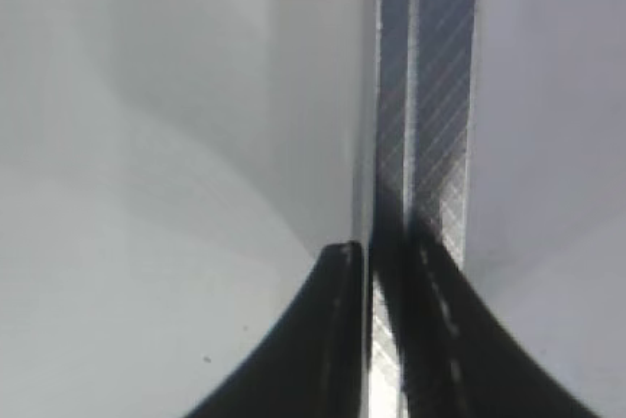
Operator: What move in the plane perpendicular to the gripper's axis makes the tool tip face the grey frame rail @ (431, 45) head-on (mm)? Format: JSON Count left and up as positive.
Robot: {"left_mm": -6, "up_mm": 47}
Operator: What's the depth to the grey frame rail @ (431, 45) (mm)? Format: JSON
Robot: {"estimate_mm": 105}
